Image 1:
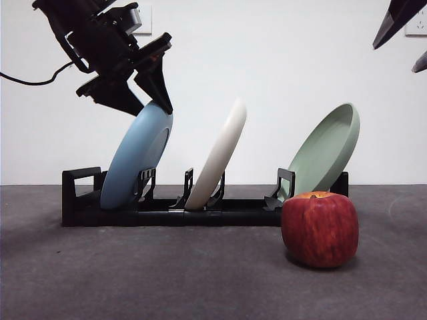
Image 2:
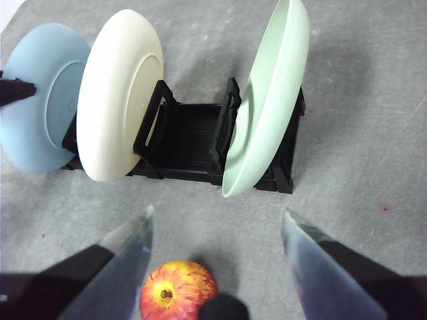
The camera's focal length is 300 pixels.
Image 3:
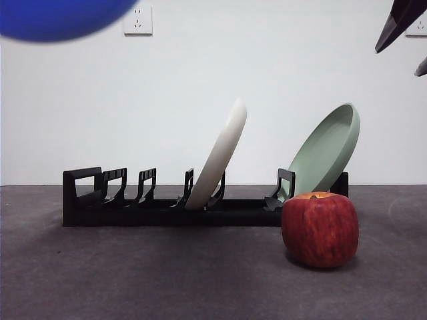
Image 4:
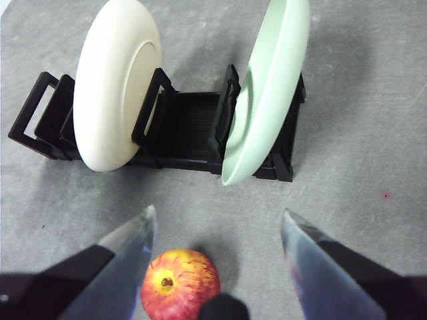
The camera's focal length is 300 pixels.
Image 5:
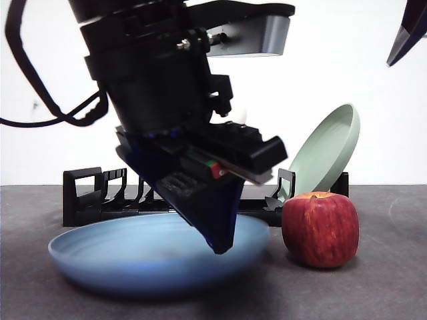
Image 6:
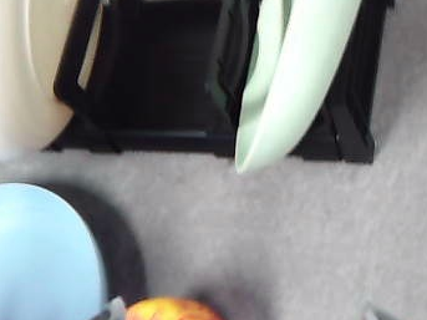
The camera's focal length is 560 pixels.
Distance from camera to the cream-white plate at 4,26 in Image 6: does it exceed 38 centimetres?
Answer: Nope.
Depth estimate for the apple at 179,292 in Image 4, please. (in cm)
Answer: 26.8 centimetres.
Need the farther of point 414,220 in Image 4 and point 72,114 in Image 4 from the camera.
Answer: Point 72,114 in Image 4.
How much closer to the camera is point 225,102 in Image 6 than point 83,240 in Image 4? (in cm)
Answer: 8.3 centimetres.
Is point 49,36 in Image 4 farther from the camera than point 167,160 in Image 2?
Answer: Yep.
